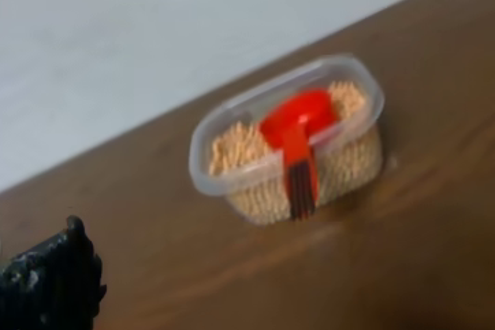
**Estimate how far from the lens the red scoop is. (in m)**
~0.349 meters.

